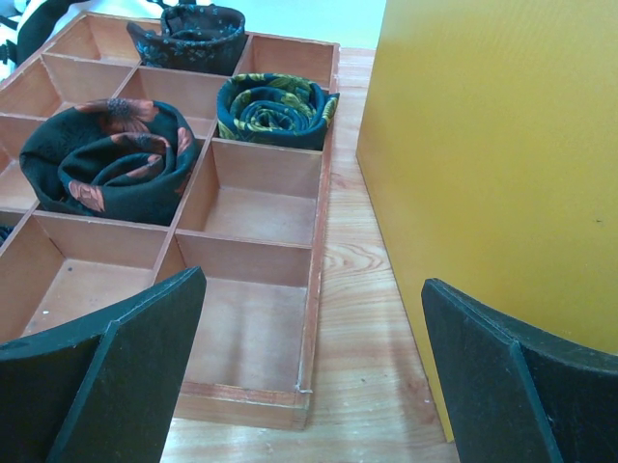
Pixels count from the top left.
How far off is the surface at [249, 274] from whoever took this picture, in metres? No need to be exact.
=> 0.25 m.
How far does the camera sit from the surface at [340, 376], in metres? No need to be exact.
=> 0.22 m.
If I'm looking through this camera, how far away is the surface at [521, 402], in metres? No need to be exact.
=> 0.08 m.
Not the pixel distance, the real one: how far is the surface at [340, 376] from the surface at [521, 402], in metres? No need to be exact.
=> 0.15 m.
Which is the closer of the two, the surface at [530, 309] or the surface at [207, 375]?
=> The surface at [530, 309].
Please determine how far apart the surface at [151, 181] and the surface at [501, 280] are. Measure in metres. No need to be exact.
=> 0.19 m.
